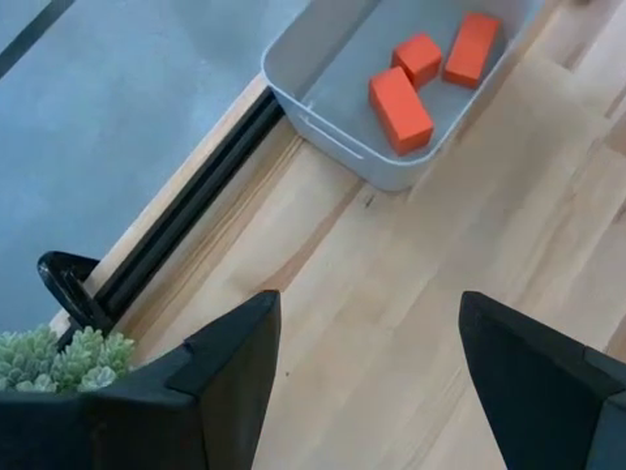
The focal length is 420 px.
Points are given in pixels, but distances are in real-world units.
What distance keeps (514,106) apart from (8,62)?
5.831ft

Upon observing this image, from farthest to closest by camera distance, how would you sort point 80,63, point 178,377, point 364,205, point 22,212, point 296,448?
point 80,63 > point 22,212 > point 364,205 > point 296,448 > point 178,377

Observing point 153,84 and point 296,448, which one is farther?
point 153,84

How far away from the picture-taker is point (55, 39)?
152.6cm

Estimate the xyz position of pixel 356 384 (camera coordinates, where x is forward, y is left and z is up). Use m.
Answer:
(0.312, -0.033, -0.111)

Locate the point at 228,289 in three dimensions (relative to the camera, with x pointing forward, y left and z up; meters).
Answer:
(0.340, 0.066, -0.043)

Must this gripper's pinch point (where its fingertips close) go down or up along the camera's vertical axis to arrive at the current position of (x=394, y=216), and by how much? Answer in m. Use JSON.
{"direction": "up", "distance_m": 0.035}

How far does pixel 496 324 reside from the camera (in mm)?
85

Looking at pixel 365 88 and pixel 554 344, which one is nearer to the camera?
pixel 554 344

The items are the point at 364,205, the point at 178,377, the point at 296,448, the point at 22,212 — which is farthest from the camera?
the point at 22,212

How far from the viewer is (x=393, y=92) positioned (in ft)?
1.079

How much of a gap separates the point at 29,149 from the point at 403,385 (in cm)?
155.5

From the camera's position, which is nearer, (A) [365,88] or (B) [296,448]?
(B) [296,448]

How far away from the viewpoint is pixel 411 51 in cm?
33.9

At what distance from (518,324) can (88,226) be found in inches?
57.66

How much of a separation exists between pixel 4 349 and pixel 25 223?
4.464ft

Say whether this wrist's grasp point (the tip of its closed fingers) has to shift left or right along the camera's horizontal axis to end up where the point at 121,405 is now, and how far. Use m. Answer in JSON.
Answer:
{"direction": "left", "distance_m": 0.035}

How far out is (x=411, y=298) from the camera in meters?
0.321

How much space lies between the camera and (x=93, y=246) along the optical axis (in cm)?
133.3

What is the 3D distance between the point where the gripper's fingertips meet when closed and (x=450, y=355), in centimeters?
22.8

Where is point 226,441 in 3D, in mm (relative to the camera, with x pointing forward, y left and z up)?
(68, 14, -33)

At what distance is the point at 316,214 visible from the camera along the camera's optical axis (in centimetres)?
34.5

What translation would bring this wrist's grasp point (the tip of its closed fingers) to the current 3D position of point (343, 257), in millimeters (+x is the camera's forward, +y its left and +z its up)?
(226, -8, 2)

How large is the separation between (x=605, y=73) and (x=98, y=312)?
18.14 inches

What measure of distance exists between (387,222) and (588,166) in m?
0.171

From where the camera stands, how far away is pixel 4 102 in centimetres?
149.1

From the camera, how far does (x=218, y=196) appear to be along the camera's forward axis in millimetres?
359
